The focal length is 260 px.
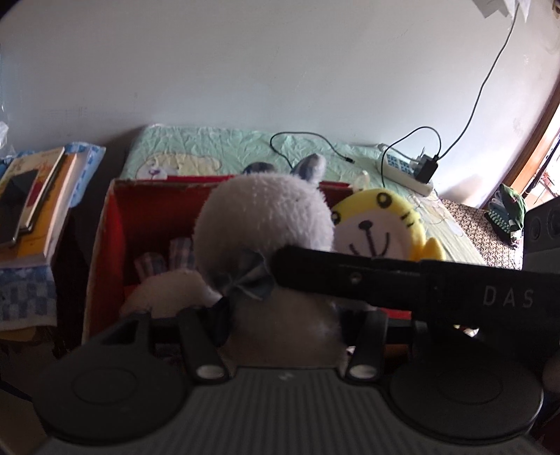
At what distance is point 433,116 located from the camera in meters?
0.70

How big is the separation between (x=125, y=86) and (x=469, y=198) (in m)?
1.49

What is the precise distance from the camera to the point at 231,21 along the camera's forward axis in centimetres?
38.7

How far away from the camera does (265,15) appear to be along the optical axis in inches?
15.49

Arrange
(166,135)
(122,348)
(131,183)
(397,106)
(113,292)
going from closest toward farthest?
(122,348)
(113,292)
(131,183)
(166,135)
(397,106)

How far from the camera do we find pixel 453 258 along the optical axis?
471mm

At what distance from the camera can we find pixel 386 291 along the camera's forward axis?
0.09 meters

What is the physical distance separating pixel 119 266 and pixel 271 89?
1.662ft

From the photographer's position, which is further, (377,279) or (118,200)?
(118,200)

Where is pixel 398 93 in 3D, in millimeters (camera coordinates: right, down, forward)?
(313, -393, 616)

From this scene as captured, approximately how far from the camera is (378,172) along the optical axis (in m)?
0.63

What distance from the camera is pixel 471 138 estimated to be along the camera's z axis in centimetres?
81.1

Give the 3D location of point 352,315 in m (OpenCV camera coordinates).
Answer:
(0.027, 0.035, 0.103)

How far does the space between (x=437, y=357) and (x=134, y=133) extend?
654mm

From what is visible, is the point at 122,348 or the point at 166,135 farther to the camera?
the point at 166,135

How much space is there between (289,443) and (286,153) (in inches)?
22.09

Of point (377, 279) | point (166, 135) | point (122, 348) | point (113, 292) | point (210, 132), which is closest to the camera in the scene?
point (122, 348)

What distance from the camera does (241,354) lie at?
10.3 centimetres

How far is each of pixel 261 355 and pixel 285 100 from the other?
58.9 centimetres

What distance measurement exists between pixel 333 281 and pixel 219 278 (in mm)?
50

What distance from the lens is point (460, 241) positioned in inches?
20.89

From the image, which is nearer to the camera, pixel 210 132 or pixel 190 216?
pixel 190 216

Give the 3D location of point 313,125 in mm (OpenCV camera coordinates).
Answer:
(66, -279, 635)
